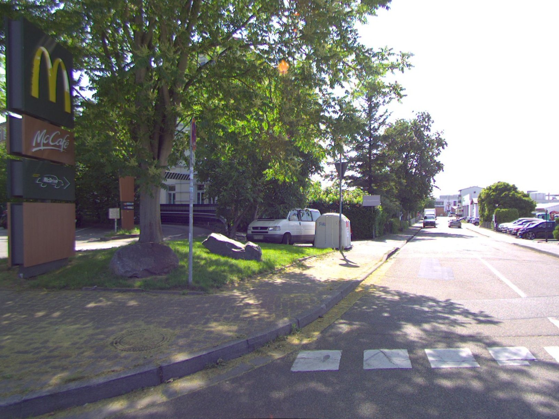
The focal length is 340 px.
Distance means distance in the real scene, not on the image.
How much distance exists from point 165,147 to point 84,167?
12979mm

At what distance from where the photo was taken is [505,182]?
150 feet

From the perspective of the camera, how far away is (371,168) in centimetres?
3553

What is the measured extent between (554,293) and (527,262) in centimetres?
579

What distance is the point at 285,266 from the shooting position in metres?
8.98

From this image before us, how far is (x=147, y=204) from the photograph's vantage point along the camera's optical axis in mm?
8849

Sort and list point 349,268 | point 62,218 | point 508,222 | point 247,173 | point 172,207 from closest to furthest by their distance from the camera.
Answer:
point 62,218
point 349,268
point 247,173
point 172,207
point 508,222

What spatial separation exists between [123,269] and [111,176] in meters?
15.4

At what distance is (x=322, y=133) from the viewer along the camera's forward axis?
984 centimetres

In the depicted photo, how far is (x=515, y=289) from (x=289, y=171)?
605 centimetres

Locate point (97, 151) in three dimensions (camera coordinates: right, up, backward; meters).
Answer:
(-3.80, 1.16, -7.20)

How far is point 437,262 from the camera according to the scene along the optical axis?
439 inches

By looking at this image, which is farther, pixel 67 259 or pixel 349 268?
pixel 349 268

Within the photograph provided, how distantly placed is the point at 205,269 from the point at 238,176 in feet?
33.7

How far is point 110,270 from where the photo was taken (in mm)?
6408

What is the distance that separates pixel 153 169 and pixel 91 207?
18444 millimetres

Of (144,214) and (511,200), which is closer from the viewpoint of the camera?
(144,214)

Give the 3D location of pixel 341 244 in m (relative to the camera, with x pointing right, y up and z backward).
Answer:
(2.63, -1.42, -14.61)

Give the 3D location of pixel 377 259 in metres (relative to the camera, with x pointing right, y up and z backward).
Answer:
(3.40, -1.67, -11.90)

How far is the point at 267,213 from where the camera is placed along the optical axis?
15230mm

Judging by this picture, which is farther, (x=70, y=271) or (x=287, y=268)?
(x=287, y=268)

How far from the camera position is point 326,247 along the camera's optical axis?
13.3 m

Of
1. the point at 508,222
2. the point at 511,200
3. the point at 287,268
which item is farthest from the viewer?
the point at 511,200
